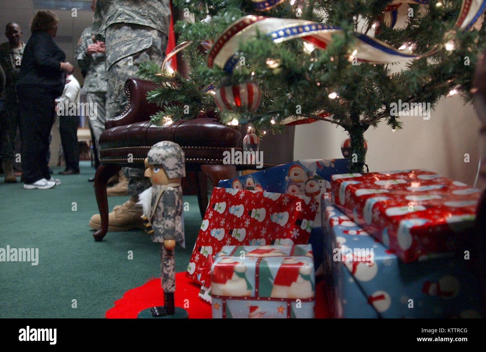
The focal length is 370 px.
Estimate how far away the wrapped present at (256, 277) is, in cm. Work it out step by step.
Opposite edges: (210, 281), (315, 281)
True size ≈ 18.6 cm
Apparent size = 315 − 210 = 105 px
Distance = focal length × true size / apparent size = 370 × 18.6 / 105 = 65.5 cm
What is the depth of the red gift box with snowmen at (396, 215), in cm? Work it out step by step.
Opposite edges: (332, 201), (480, 193)
True size ≈ 23.7 cm
Apparent size = √((480 − 332)² + (201 − 193)²) = 148 px
Distance = focal length × true size / apparent size = 370 × 23.7 / 148 = 59.2 cm
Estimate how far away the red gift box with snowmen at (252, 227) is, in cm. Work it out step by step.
Opposite edges: (196, 237), (309, 236)
True size ≈ 30.4 cm
Apparent size = √((309 − 196)² + (237 − 236)²) = 113 px
Distance = focal length × true size / apparent size = 370 × 30.4 / 113 = 99.5 cm
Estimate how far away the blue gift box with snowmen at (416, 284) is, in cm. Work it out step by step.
Opposite edges: (324, 261), (467, 262)
True size ≈ 21.8 cm
Apparent size = √((467 − 324)² + (262 − 261)²) = 143 px
Distance = focal length × true size / apparent size = 370 × 21.8 / 143 = 56.4 cm
